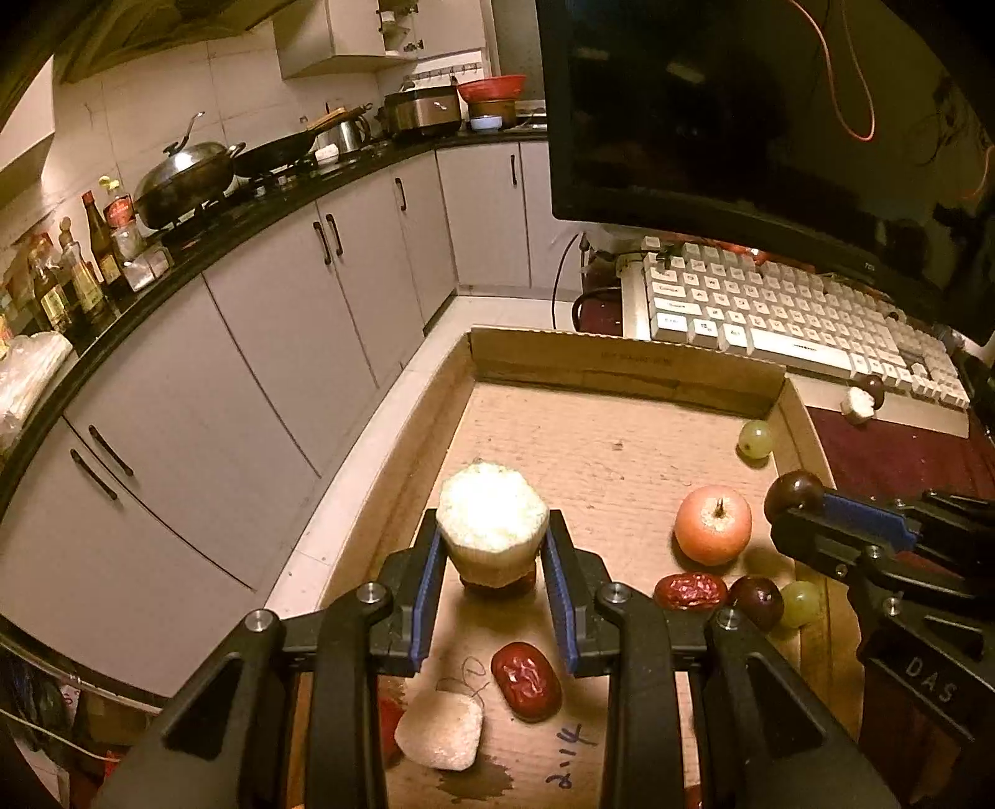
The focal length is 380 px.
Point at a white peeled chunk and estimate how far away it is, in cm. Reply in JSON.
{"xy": [490, 523], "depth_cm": 9.9}
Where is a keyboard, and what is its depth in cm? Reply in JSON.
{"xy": [777, 316], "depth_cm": 23.5}
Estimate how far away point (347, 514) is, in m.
0.984
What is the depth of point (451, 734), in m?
0.089
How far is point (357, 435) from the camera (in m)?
1.160
